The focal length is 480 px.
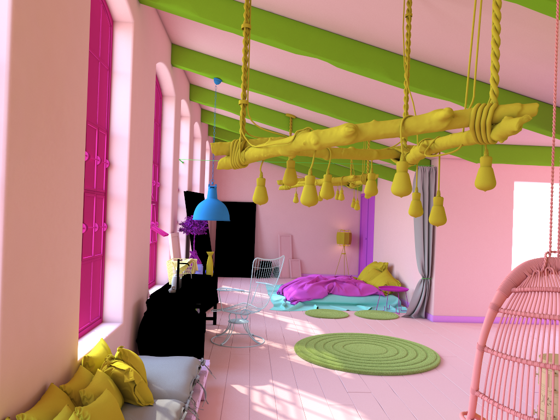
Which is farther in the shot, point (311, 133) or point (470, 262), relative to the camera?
point (470, 262)

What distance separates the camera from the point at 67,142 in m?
3.08

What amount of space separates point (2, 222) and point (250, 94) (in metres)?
6.30

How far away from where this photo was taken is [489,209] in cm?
873

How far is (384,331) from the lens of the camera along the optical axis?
306 inches

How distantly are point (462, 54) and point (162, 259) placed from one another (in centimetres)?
489

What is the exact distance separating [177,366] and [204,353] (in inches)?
87.8

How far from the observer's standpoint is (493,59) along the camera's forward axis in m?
2.28

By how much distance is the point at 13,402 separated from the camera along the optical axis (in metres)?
2.47

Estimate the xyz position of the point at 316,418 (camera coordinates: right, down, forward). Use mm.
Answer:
(321, 1790, 4286)

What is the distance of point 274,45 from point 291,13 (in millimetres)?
343

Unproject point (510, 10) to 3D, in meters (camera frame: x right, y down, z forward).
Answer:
(1.68, -1.49, 3.53)

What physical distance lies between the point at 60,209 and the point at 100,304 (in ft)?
6.07

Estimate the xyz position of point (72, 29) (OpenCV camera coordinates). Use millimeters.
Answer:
(-1324, -1188, 3093)

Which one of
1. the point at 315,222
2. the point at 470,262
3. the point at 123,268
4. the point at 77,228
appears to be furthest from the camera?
the point at 315,222

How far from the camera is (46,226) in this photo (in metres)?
2.81

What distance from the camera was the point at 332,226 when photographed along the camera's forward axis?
14.6 meters

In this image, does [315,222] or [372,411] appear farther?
[315,222]

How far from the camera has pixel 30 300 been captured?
2635 millimetres

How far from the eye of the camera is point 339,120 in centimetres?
816

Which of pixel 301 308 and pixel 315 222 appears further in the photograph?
pixel 315 222

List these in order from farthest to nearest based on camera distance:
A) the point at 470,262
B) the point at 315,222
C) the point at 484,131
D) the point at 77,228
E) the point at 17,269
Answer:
the point at 315,222
the point at 470,262
the point at 77,228
the point at 17,269
the point at 484,131

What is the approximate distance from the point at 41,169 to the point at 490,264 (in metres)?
7.99
